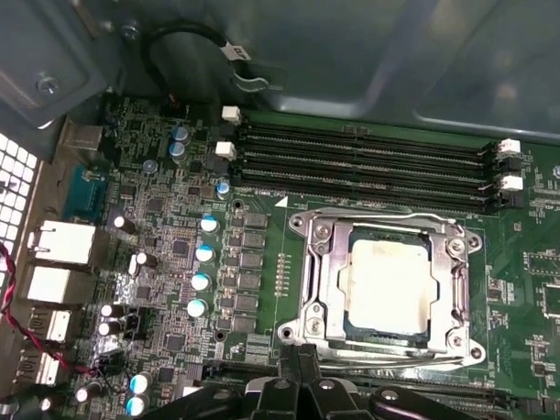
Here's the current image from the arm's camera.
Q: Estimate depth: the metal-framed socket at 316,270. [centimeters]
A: The metal-framed socket at 316,270 sits about 18.3 centimeters away.
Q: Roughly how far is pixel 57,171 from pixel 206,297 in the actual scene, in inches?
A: About 3.6 inches, straight-line.
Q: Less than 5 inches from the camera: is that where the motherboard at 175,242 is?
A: No.
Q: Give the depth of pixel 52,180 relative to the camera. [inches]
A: The camera is 6.5 inches from pixel 52,180.
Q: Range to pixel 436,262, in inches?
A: I'd estimate 7.2 inches.
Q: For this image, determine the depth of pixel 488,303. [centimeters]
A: Looks like 18.7 centimeters.
